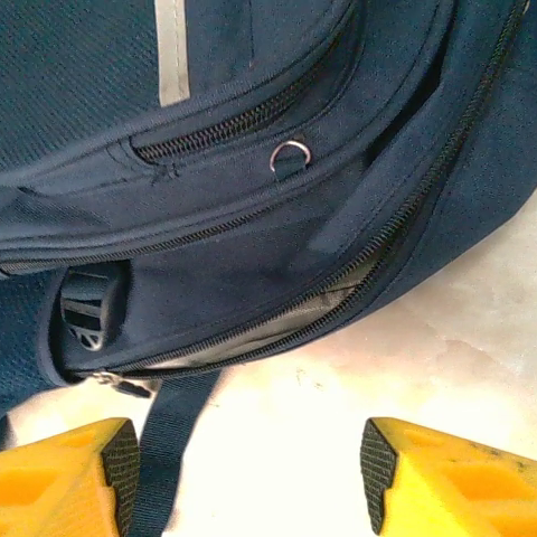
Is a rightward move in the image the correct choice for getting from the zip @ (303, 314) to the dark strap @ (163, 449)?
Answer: No
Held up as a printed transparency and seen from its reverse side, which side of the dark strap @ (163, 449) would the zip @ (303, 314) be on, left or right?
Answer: Left
